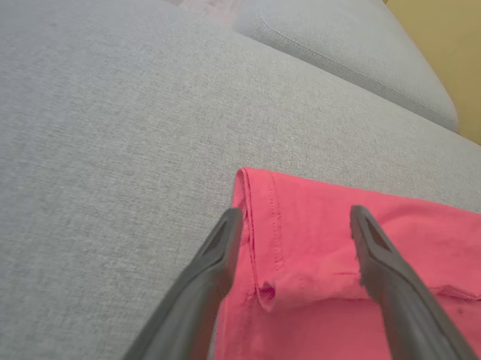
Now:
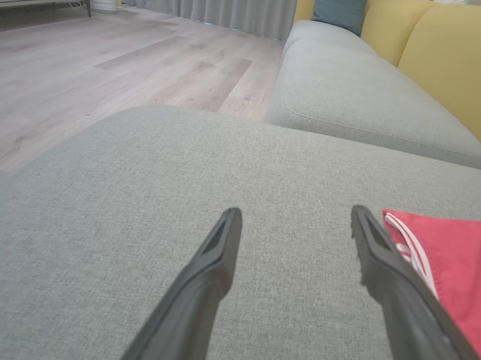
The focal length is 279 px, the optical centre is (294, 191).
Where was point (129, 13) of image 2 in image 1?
out of view
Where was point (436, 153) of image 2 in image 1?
[411, 106]
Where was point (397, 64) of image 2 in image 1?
[386, 0]
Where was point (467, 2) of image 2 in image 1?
out of view
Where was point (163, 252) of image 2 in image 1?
[74, 178]
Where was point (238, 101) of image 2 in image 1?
[200, 4]
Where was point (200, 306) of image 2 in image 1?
on the gripper
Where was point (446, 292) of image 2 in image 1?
[421, 262]
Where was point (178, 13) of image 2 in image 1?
out of view
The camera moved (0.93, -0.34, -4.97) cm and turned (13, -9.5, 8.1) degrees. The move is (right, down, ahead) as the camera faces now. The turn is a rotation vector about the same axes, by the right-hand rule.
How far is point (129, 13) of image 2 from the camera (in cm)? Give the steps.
Match in image 1: out of view, so can't triangulate
Estimated depth ~ 280.8 cm
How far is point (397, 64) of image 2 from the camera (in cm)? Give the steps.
Match in image 1: (386, 0)
Lens distortion: too large to triangulate
Estimated depth ~ 156.2 cm
